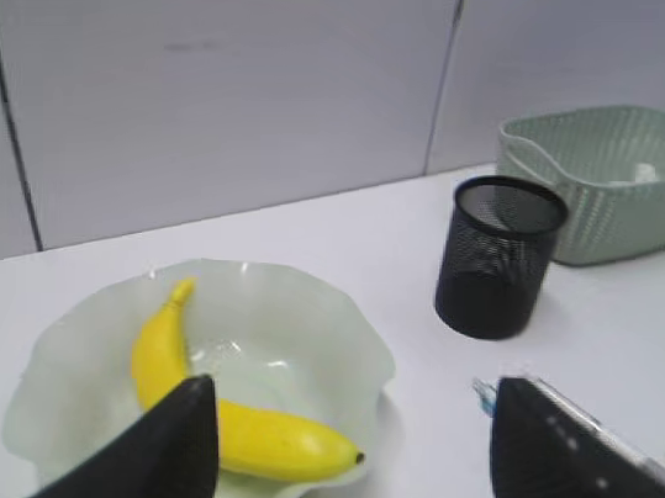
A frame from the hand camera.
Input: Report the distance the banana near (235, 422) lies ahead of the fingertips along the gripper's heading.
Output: About 17.8 cm.
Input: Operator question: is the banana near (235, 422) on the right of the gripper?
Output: Nope.
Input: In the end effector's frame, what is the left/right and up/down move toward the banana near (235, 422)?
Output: 6.1 cm left / 12.8 cm down.
